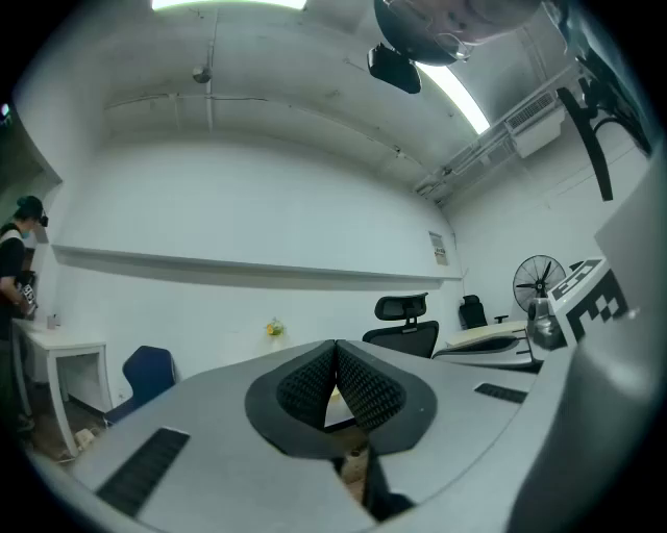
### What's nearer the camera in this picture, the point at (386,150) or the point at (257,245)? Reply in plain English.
The point at (257,245) is the nearer one.

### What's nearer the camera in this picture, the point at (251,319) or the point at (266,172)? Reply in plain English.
The point at (251,319) is the nearer one.

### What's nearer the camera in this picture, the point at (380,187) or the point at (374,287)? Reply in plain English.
The point at (374,287) is the nearer one.

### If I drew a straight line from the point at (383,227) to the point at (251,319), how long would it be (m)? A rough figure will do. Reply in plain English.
About 1.7 m.

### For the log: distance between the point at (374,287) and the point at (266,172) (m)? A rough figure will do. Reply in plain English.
They're about 1.7 m apart.

